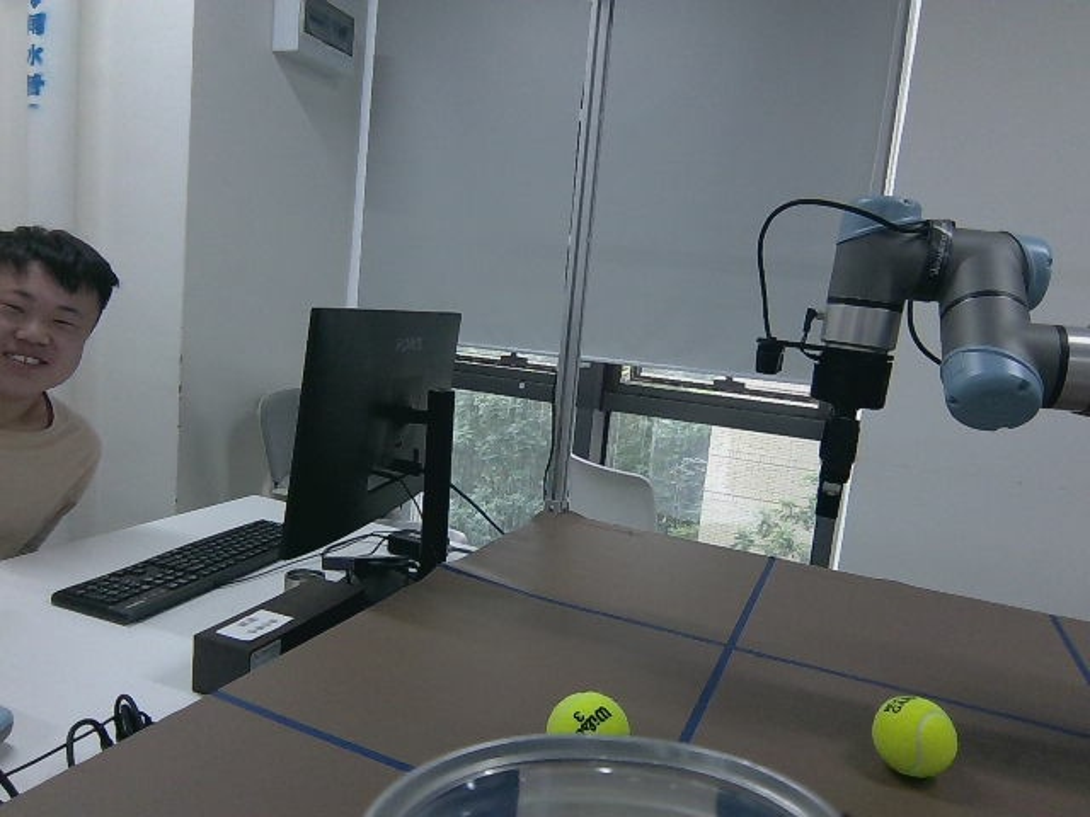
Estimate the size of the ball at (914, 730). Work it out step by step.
Real span ≈ 6.5 cm
Endpoints: (914, 697), (914, 777)
Span in pixels = 777 − 697 = 80 px
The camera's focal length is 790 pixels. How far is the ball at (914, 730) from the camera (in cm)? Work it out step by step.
Depth = focal length × real span ÷ span in pixels = 790 × 6.5 ÷ 80 = 64.2 cm
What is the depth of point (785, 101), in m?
2.31
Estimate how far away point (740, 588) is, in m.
1.12
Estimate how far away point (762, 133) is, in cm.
234.6
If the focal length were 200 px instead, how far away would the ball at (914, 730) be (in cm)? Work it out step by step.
Depth = focal length × real span ÷ span in pixels = 200 × 6.5 ÷ 80 = 16.2 cm
